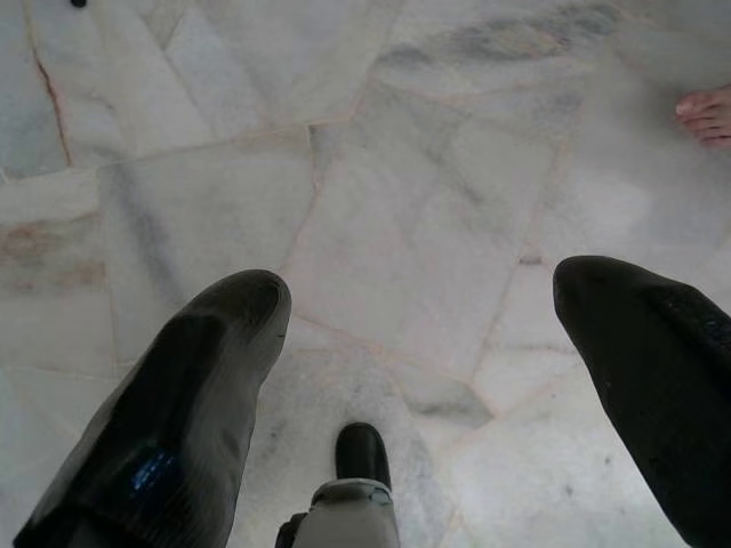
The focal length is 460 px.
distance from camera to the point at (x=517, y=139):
70 centimeters
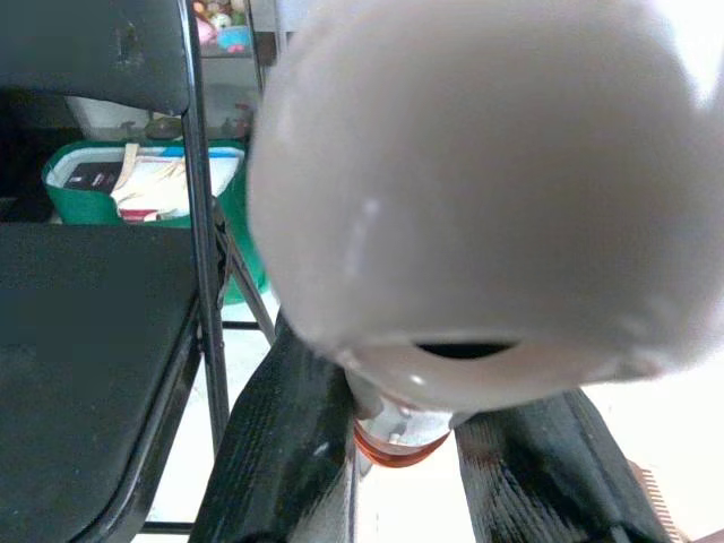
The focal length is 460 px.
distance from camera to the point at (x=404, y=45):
6 centimeters
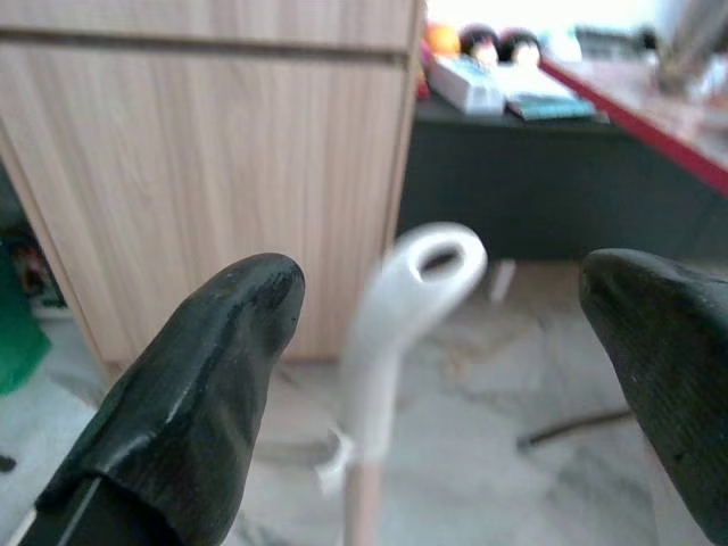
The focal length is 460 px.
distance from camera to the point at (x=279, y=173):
69 centimeters
